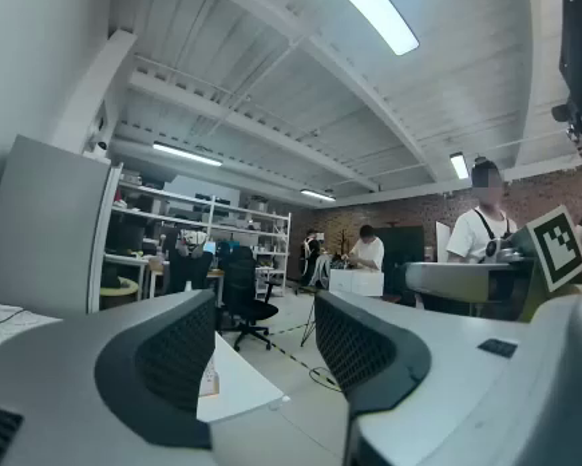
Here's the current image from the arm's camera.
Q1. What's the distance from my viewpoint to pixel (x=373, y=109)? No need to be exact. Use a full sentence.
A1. In this image, the depth of pixel (x=373, y=109) is roughly 1.9 m.

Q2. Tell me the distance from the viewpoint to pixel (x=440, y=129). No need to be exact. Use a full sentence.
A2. The z-distance from the camera to pixel (x=440, y=129) is 2.4 m.

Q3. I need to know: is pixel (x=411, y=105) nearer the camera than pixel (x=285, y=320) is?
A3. yep

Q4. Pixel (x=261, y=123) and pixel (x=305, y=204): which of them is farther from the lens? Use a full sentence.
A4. Looking at pixel (x=261, y=123) and pixel (x=305, y=204), the one further back is pixel (x=305, y=204).

